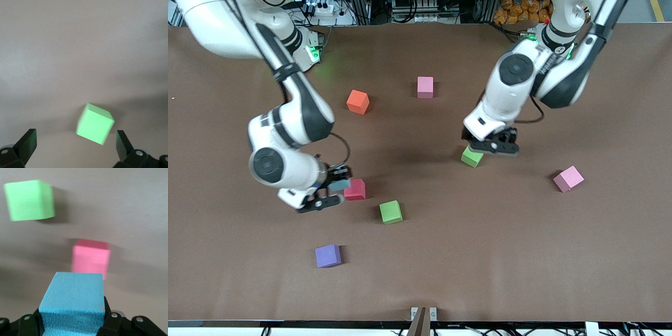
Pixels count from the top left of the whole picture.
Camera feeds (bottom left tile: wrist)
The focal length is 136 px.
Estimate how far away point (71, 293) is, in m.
0.135
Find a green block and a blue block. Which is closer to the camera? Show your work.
Green block: at (28, 200), depth: about 21.5 cm
Blue block: at (73, 302), depth: about 12.3 cm
Comparison: 12.3 < 21.5
Closer: blue block
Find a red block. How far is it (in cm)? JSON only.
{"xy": [90, 257], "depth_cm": 24.0}
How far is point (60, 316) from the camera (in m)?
0.119
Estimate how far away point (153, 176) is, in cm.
23.8
